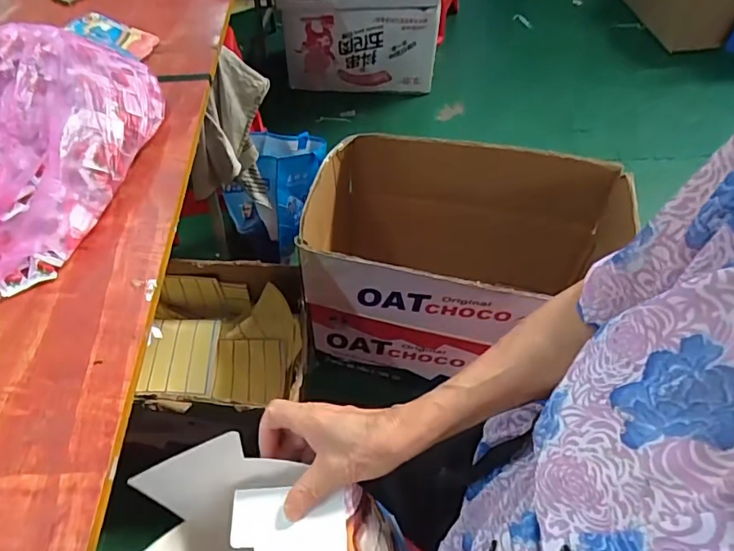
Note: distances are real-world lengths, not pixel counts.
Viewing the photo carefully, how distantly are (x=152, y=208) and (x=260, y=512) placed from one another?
1.156 ft

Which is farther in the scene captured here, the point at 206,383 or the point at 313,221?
the point at 313,221

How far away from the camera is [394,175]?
1149mm

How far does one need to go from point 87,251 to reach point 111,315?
0.326 ft

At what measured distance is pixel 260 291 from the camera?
1.121 metres

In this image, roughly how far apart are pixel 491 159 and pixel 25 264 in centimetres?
87.6

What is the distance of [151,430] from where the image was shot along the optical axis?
0.960 metres

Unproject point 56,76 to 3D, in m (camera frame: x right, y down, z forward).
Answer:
(-0.373, -0.240, 0.586)

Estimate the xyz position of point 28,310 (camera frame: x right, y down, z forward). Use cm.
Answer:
(-33.0, 3.4, 47.2)

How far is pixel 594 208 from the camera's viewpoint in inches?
46.53

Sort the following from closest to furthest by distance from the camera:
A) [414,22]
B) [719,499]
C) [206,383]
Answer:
[719,499] < [206,383] < [414,22]

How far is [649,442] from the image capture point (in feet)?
0.797

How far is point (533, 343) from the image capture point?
1.312 ft

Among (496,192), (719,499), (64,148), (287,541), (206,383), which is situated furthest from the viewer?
(496,192)

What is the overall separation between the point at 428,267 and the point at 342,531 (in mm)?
1031

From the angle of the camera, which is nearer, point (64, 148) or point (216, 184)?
point (64, 148)

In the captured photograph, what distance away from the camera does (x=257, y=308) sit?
1.090 meters

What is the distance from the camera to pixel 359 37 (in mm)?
1802

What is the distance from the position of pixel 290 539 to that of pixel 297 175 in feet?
2.833

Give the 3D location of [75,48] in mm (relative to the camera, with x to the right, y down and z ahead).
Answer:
(-362, -282, 608)

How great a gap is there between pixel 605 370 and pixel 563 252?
3.507ft

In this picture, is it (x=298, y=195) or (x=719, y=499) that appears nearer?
(x=719, y=499)

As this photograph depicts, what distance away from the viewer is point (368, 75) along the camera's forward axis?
1.903m
